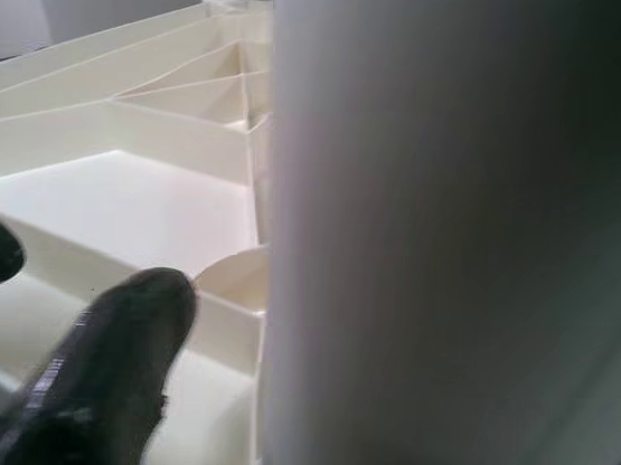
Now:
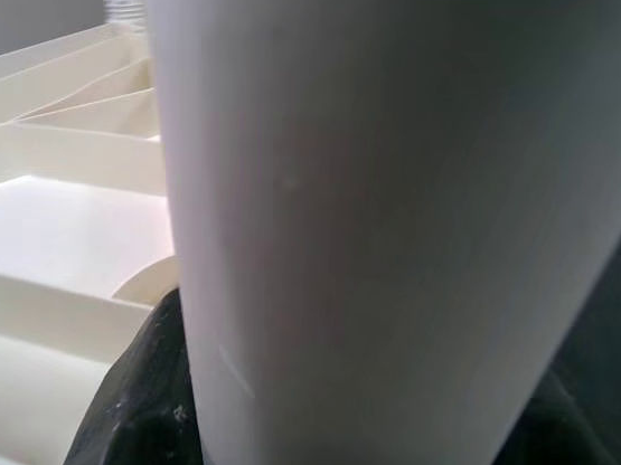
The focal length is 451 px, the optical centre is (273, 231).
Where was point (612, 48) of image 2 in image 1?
out of view
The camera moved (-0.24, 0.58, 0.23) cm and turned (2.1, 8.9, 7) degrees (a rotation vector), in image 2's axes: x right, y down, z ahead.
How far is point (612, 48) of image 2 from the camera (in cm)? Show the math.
In image 1: out of view, so can't triangulate
Depth ≈ 3.6 cm
